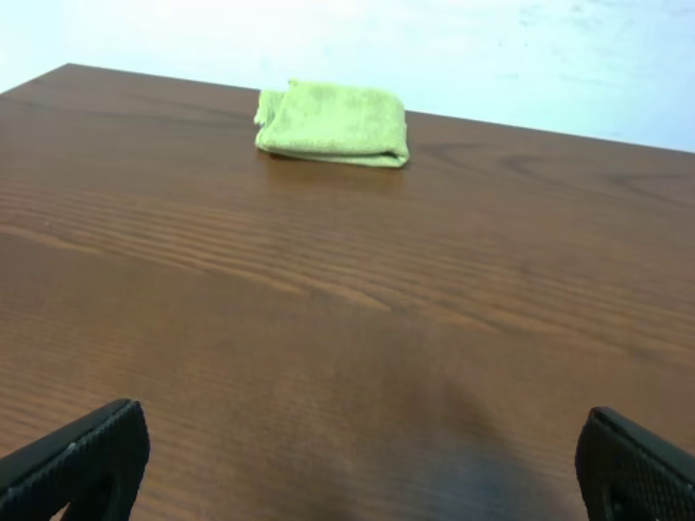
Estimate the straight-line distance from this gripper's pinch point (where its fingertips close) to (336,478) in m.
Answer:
0.158

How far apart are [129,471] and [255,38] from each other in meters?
0.638

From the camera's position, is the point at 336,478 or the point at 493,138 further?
the point at 493,138

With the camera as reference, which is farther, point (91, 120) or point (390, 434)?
point (91, 120)

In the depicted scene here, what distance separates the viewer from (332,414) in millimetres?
261

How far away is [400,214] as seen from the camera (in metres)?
0.412

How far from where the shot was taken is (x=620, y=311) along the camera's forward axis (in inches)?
13.04

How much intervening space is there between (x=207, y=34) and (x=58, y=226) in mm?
382

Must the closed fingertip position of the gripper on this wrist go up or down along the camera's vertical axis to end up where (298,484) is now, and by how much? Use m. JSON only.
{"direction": "down", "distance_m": 0.076}

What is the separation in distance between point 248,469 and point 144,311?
0.135m

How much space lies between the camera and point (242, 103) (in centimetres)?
58.2

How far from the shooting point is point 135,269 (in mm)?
345

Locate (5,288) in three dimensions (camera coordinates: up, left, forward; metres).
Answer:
(-0.019, 0.234, 0.324)

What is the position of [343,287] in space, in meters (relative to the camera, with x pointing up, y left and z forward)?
(-0.019, 0.002, 0.339)

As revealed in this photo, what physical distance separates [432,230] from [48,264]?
29.5cm

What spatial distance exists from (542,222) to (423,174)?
12.3 centimetres

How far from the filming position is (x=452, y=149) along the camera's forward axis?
1.680 feet

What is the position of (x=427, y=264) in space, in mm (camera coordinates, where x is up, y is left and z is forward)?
(-3, -62, 363)

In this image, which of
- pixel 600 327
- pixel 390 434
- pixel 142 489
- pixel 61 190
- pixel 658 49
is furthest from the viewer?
pixel 658 49

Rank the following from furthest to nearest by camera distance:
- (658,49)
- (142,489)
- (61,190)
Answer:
1. (658,49)
2. (61,190)
3. (142,489)

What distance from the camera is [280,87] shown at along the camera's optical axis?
0.657 meters

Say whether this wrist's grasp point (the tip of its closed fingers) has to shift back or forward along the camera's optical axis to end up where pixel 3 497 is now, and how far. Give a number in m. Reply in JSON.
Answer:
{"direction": "back", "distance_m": 0.035}

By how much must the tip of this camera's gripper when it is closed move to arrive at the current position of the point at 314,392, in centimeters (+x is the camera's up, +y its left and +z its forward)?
(-4.2, 2.0, 17.6)

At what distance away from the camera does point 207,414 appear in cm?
25.8

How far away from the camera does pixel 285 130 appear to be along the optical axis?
0.467m

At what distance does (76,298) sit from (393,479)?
238 millimetres
